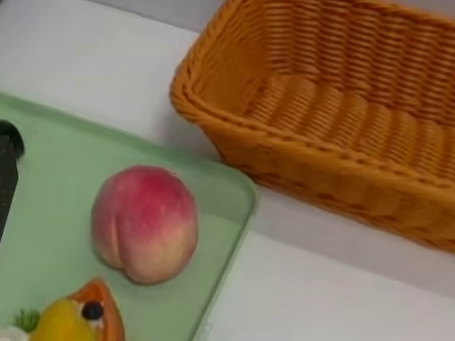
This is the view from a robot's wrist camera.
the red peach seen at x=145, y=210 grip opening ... 6.7 centimetres
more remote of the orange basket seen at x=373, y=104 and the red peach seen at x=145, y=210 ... the orange basket
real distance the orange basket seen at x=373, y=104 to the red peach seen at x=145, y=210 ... 26.0 centimetres
